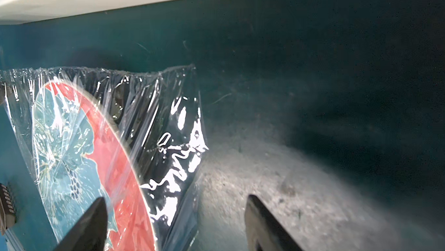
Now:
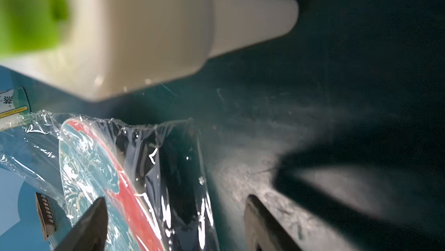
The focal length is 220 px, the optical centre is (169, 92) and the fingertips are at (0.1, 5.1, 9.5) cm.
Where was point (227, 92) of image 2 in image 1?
[189, 43]
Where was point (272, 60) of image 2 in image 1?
[222, 12]
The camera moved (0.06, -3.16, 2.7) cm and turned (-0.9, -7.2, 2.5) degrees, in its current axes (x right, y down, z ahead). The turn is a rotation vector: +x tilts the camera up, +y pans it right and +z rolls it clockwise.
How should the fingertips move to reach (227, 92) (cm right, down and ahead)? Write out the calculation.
In image 1: (189, 43)
Lens distortion: small
Corrected for the turn = (189, 43) rotated by (0.9, 7.2, -2.5) degrees = (215, 37)
Disparity in y = 37 - 92 = -55 px
Pixels from centre = 37 - 92 = -55 px
Depth = (focal length × move down - pixels from centre × move ahead) / disparity = (220 × (-3.16) - (-55) × 2.7) / (-55) = (-695.2 - (-148.5)) / (-55) = -546.7 / (-55) = 9.9 cm
Right of the camera = (x - centre x) × depth / focal length = (227 - 169) × 9.9 / 220 = 2.6 cm
Down from the camera = (y - centre y) × depth / focal length = (92 - 92) × 9.9 / 220 = 0.0 cm
From the fingertips = (right, down, depth) - fingertips = (2.6, 0.0, 9.9) - (0.1, 5.1, 9.5) = (2.5, -5.1, 0.4) cm
Between the fingers? no
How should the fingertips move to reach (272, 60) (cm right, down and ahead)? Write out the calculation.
In image 1: (222, 12)
Lens distortion: small, but non-square pixels can throw off triangulation
Depth by eye ≈ 8.8 cm
Right of the camera = (x - centre x) × depth / focal length = (272 - 169) × 8.8 / 220 = 4.1 cm
Down from the camera = (y - centre y) × depth / focal length = (60 - 92) × 8.8 / 220 = -1.3 cm
From the fingertips = (right, down, depth) - fingertips = (4.1, -1.3, 8.8) - (0.1, 5.1, 9.5) = (4.0, -6.4, -0.7) cm
Between the fingers? no
